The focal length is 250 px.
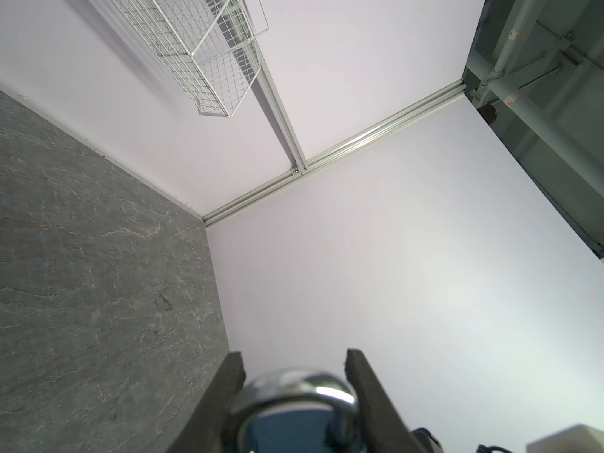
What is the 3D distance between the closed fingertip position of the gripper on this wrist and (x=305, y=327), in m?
0.667

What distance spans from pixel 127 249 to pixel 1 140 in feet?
0.765

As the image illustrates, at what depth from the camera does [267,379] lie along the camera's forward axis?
76 millimetres

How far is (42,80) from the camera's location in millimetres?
412

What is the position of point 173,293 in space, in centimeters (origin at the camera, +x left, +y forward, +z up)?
(29.5, 56.6, -14.4)

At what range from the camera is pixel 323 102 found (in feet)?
2.245

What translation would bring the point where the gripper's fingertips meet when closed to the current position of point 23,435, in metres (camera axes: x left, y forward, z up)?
(0.289, 0.161, -0.157)

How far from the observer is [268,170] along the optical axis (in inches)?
33.11

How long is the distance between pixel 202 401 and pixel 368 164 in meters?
0.838

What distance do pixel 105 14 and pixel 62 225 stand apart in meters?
0.323

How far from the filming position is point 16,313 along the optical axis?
0.287m

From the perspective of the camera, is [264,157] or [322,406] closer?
[322,406]

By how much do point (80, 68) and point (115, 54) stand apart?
0.063m

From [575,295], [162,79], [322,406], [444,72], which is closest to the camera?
[322,406]

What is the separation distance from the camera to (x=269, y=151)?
0.771m

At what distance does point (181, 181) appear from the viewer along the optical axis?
28.50 inches

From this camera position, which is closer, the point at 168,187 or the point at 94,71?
the point at 94,71

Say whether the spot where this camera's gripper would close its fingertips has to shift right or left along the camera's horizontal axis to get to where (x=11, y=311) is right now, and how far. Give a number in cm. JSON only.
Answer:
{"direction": "left", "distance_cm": 33.9}

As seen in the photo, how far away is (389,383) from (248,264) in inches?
19.38

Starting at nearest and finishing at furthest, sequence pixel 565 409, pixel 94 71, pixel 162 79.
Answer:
pixel 94 71, pixel 162 79, pixel 565 409

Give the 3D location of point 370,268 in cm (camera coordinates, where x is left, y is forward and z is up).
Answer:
(-19.3, 74.1, -11.1)

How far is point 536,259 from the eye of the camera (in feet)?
2.176

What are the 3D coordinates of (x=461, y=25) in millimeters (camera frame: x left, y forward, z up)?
(-399, 653, 472)

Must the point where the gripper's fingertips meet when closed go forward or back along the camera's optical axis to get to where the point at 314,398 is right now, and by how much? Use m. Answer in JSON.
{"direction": "back", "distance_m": 0.022}

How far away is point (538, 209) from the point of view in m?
0.694

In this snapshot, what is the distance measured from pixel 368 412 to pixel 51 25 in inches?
23.94
